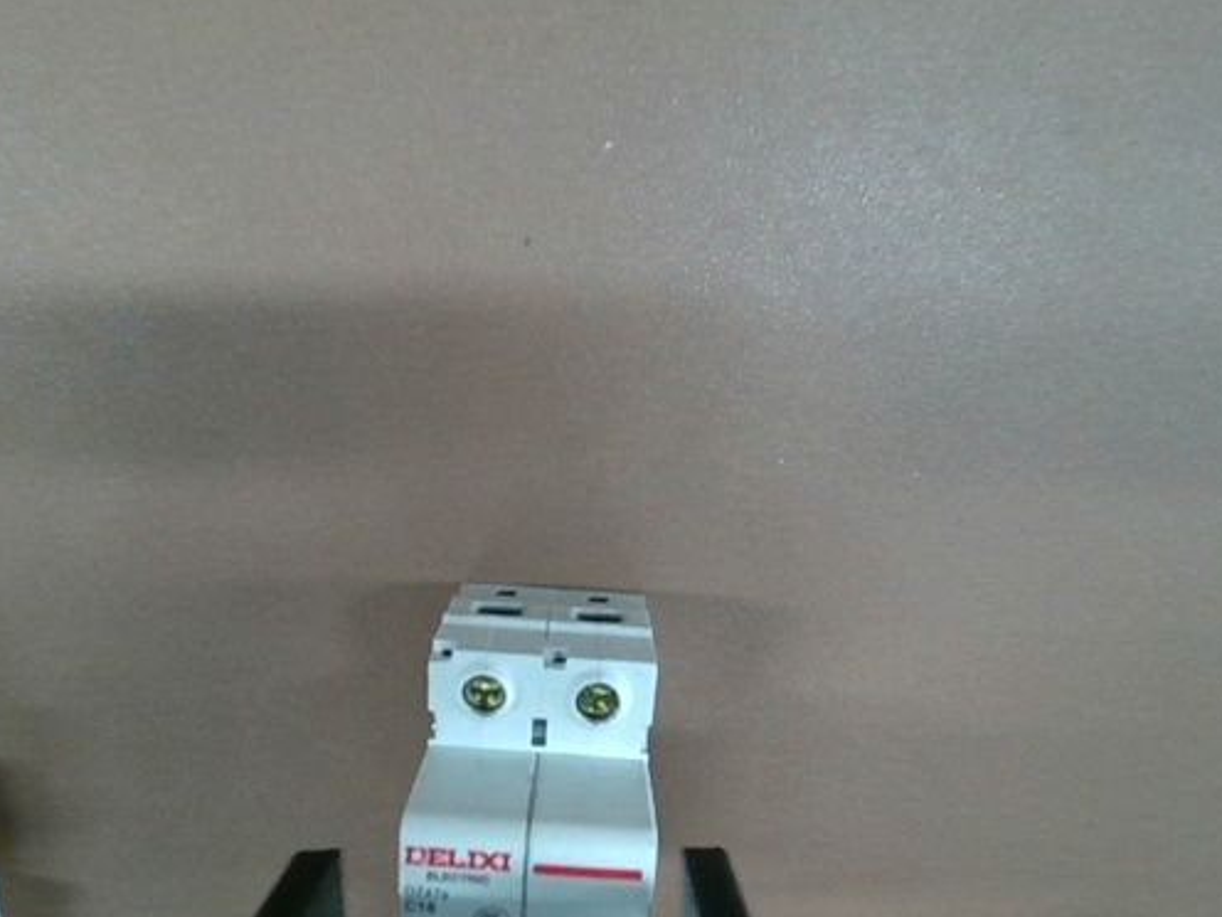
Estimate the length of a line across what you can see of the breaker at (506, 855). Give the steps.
True span: about 3.7 cm
Edge pixels: (400, 850), (656, 862)
Span in the image = sqrt((656 - 400)^2 + (862 - 850)^2) = 256 px
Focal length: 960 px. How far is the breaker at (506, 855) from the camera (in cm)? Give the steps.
Distance from the camera = focal length * true span / span in the image = 960 * 3.7 / 256 = 13.9 cm
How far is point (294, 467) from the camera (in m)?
0.187
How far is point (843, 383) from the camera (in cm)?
18.1
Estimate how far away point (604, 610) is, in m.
0.179
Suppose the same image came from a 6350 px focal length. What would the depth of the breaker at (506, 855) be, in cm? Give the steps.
Distance from the camera = focal length * true span / span in the image = 6350 * 3.7 / 256 = 91.8 cm
